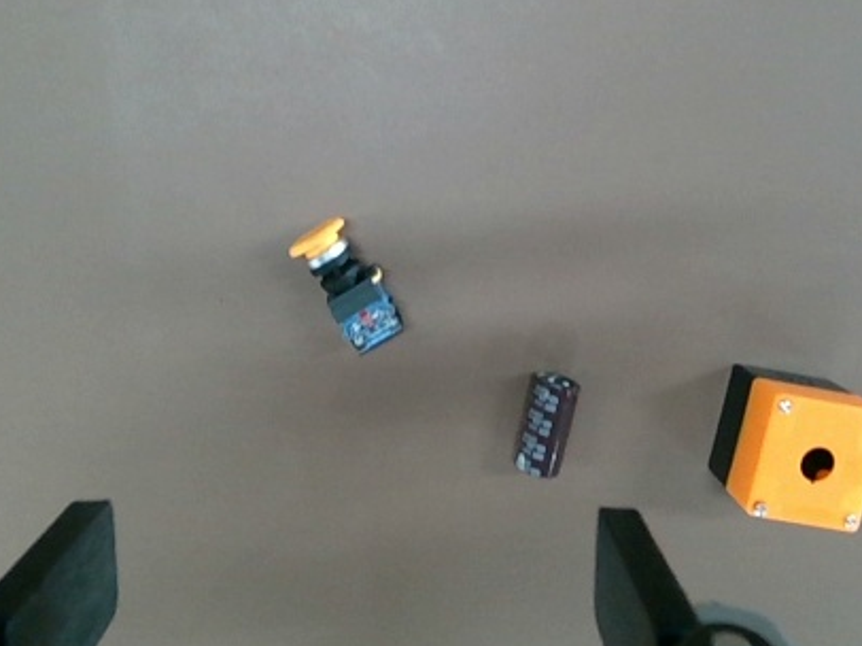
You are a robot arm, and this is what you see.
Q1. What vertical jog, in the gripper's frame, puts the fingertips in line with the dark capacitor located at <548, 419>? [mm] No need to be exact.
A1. The gripper should go 101mm down.

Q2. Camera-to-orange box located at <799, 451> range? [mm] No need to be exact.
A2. The depth is 487mm.

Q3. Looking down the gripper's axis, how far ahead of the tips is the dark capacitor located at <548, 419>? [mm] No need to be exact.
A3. That'd be 343mm.

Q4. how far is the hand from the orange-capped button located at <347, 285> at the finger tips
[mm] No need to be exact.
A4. It measures 341mm.

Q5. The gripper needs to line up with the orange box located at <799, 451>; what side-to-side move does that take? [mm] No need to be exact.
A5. That's 242mm to the right.

